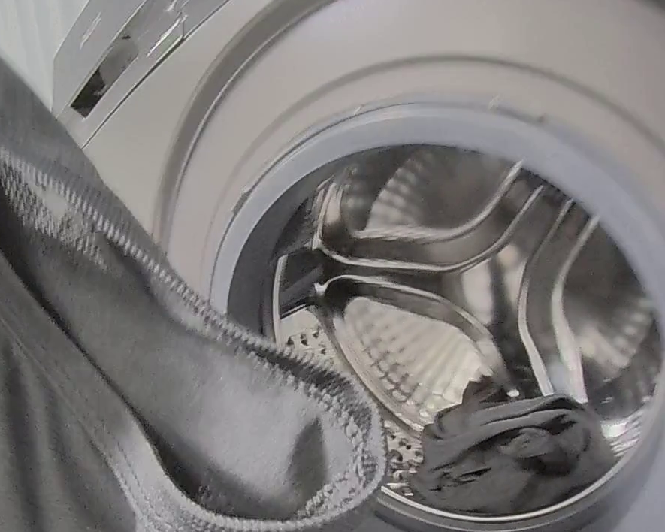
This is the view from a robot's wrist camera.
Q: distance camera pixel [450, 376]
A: 49.0 centimeters
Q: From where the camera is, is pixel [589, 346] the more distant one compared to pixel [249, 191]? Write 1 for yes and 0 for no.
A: 1
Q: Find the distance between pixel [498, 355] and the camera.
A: 45.6 centimeters
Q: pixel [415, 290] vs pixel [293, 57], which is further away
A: Pixel [415, 290]
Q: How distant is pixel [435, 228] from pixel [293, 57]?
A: 32.7 centimeters
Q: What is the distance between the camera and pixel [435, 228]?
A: 49.5 centimeters
